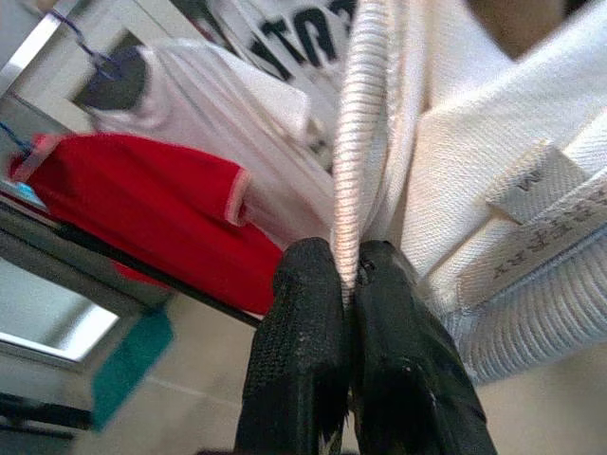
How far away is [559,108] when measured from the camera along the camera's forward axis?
83 mm

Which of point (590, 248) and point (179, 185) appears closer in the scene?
point (590, 248)

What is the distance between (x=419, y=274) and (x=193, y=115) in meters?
0.558

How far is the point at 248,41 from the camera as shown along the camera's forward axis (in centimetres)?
70.0

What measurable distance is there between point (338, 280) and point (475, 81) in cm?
5.3

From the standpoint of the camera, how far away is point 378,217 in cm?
8.9

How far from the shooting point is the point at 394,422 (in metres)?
0.061

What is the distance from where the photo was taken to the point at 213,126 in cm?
59.6

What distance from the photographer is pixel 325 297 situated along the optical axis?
6.8 cm

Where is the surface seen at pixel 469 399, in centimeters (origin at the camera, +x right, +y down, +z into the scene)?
(2.6, 2.7, 6.1)

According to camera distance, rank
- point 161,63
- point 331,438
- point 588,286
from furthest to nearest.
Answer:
point 161,63 > point 588,286 > point 331,438

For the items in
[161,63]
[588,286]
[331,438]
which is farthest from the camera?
[161,63]

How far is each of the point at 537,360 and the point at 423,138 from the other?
57mm

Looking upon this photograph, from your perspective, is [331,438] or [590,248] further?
[590,248]

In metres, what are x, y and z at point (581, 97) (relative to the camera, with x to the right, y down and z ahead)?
(0.059, -0.028, 0.082)

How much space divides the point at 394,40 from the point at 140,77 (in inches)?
22.20

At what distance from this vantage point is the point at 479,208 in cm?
9.0

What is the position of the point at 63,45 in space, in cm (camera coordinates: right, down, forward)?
(-35.2, -26.9, 56.0)

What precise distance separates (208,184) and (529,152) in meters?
0.504

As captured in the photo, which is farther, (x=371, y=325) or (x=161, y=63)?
(x=161, y=63)

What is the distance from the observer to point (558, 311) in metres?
0.083

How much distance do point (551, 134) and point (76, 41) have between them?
0.712m

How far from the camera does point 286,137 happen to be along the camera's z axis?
0.587m
